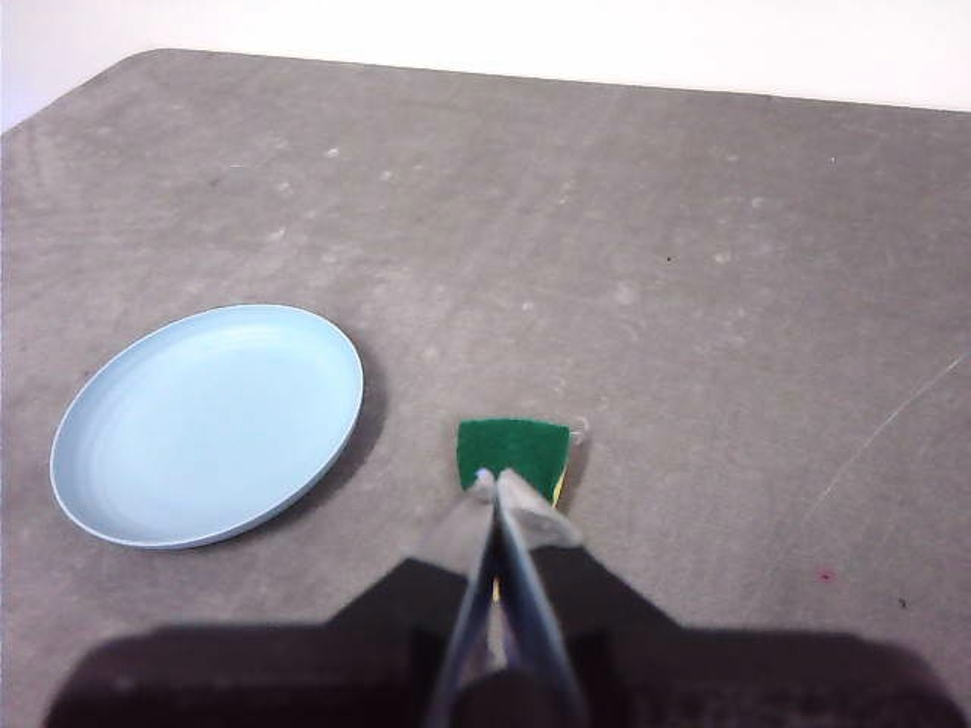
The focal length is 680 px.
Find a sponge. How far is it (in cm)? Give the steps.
Position in the image: (527, 446)
Edge pixels: (457, 447), (565, 465)
Span in pixels = sqrt((565 - 457)**2 + (465 - 447)**2) = 109 px
Actual span ~ 6.4 cm
Depth = focal length * actual span / span in pixels = 680 * 6.4 / 109 = 39.9 cm
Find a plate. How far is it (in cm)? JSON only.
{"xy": [220, 416], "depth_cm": 47.7}
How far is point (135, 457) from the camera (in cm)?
45.9
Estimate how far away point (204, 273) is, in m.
0.596
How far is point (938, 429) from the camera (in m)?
0.419
